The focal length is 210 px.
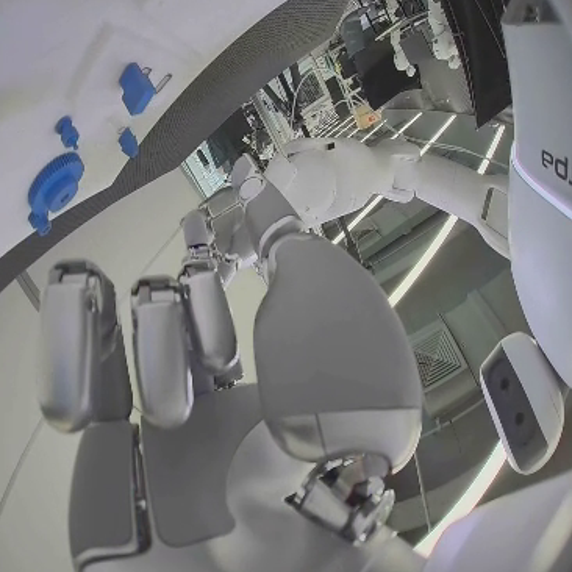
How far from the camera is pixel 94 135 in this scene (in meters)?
0.124

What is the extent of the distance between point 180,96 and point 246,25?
123 mm

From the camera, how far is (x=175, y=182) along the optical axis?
45.42 inches

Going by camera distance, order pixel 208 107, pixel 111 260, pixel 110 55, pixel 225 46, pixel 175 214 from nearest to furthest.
1. pixel 110 55
2. pixel 225 46
3. pixel 208 107
4. pixel 111 260
5. pixel 175 214

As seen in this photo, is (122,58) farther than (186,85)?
No

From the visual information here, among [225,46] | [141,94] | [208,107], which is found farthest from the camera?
[208,107]

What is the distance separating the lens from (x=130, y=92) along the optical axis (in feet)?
0.320

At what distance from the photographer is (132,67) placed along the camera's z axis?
0.091 metres

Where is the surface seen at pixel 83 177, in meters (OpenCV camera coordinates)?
(-0.238, -0.101, 0.161)

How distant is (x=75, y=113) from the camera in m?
0.081

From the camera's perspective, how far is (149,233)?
1081 mm

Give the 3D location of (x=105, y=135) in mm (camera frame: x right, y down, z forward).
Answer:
(-181, -123, 140)

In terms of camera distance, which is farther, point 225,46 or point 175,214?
point 175,214

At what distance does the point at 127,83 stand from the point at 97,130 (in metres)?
0.067

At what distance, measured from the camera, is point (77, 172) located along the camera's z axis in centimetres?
12.5

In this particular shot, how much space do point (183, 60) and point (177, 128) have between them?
0.741ft

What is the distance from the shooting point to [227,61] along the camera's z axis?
0.747 feet

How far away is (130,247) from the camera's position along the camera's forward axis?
3.279 ft

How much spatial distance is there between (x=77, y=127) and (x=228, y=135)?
6.284 ft

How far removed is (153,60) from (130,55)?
30mm

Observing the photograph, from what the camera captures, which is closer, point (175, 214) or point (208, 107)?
point (208, 107)

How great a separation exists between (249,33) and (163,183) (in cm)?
116.9

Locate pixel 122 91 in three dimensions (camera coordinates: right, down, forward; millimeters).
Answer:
(-128, -127, 107)
